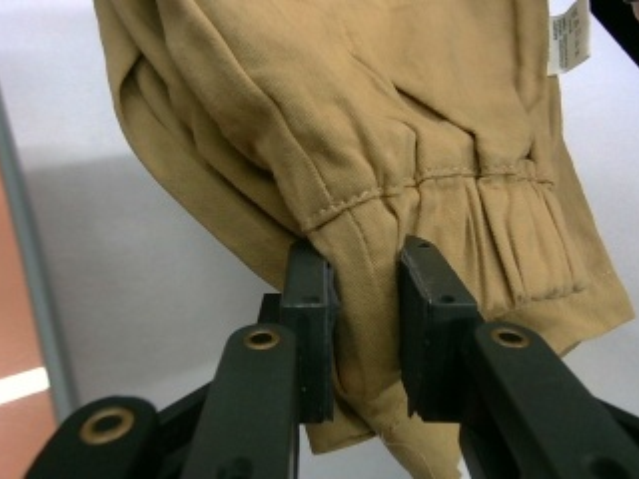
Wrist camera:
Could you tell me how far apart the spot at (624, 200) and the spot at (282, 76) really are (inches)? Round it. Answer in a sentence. Going straight from the spot at (624, 200) to the spot at (282, 76) covers 16 in.
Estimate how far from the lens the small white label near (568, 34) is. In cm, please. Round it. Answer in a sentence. The depth of the small white label near (568, 34) is 17 cm.
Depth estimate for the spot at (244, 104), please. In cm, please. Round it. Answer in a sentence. The camera sees the spot at (244, 104) at a depth of 9 cm.
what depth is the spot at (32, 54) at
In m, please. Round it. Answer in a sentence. The spot at (32, 54) has a depth from the camera of 0.28 m.
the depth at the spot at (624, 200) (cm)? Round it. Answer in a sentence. The spot at (624, 200) has a depth from the camera of 39 cm.
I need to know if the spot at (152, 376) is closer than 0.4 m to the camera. yes
